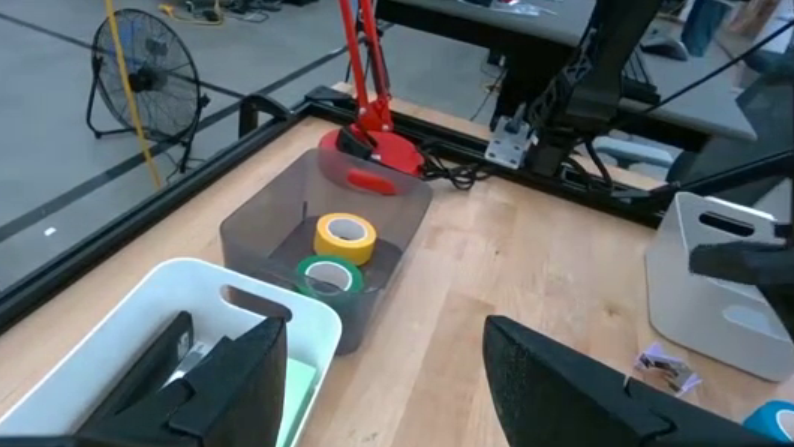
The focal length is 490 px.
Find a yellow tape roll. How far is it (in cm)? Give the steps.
Position in the image: (345, 236)
Endpoints: (317, 229), (373, 245)
Span in the image = sqrt((373 - 317)**2 + (245 - 229)**2) = 58 px
Physical span ~ 5.7 cm
Distance = focal length * physical span / span in the image = 490 * 5.7 / 58 = 48.2 cm
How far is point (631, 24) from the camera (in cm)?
54.6
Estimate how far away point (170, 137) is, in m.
2.269
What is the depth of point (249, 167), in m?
0.616
